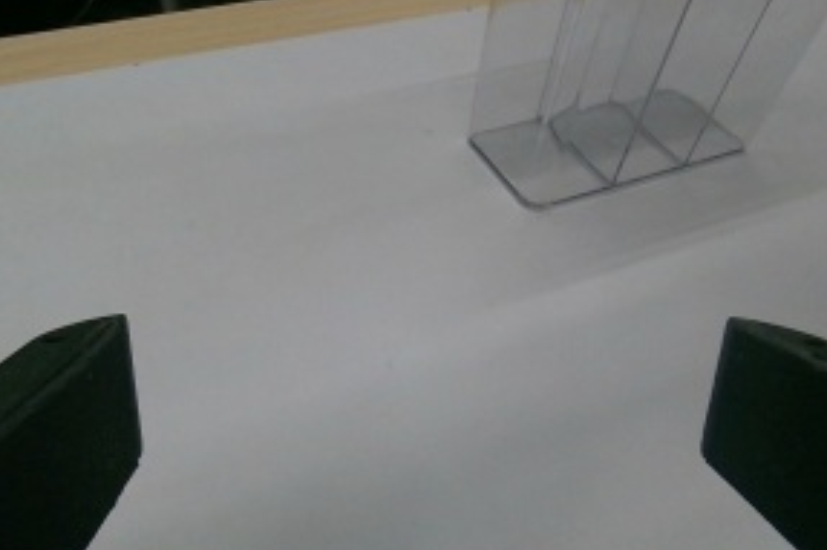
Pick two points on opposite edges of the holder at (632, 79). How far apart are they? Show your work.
Real size ~ 13.4 cm
Edges: (476, 99), (773, 99)
Size in the image = 773 - 476 = 297 px
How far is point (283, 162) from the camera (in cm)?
28.4
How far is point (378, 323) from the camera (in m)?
0.23
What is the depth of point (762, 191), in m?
0.28
